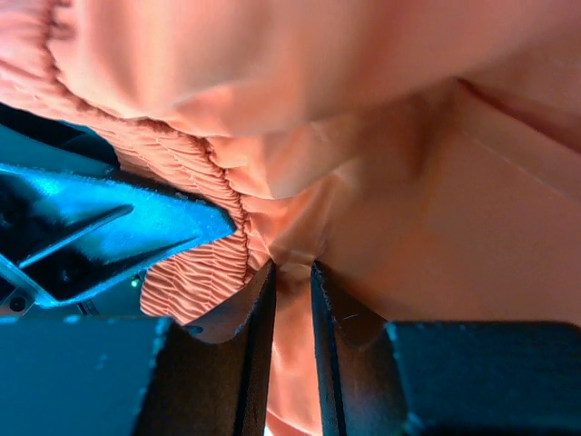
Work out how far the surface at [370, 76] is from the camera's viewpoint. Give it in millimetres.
That's 103 mm.
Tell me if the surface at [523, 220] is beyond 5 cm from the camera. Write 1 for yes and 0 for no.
1
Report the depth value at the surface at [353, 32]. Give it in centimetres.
It's roughly 9.4 cm from the lens.
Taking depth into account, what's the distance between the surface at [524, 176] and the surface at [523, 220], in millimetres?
I'd say 13 mm.
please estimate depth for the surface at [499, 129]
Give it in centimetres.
I'd say 9.9 cm.
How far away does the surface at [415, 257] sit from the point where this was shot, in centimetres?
Roughly 12.0 cm.
